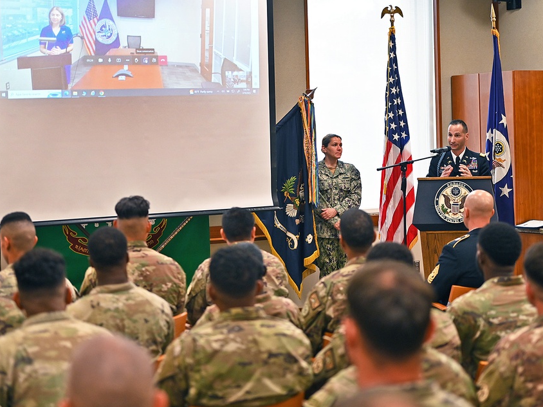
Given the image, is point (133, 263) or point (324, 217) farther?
point (324, 217)

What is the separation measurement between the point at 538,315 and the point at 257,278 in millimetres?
937

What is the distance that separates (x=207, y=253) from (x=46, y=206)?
1387 millimetres

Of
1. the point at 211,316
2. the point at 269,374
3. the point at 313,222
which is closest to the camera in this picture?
the point at 269,374

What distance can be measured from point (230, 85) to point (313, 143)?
852mm

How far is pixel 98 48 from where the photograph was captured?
5265 millimetres

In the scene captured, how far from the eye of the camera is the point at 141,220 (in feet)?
12.9

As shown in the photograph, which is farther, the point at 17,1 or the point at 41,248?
the point at 17,1

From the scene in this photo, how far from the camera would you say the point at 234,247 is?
2.48m

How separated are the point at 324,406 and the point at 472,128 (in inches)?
235

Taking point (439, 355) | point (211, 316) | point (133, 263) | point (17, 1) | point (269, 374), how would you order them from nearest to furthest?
point (439, 355) → point (269, 374) → point (211, 316) → point (133, 263) → point (17, 1)

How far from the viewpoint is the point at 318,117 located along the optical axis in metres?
6.80

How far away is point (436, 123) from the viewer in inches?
284

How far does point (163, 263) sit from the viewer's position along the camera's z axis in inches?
142

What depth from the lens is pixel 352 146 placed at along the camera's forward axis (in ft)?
22.8

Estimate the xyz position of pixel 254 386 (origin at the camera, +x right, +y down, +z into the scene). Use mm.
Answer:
(-52, 555, 2142)

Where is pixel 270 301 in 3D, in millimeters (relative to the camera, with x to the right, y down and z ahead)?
(-4, 401, 2870)

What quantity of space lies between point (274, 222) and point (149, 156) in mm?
1223

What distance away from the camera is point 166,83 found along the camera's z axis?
18.0ft

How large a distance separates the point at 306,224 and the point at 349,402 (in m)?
5.02

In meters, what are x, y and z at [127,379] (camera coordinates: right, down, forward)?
(-0.25, 0.30, 1.23)

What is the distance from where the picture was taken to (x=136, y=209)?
3979 mm

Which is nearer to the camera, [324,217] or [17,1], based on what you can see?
[17,1]
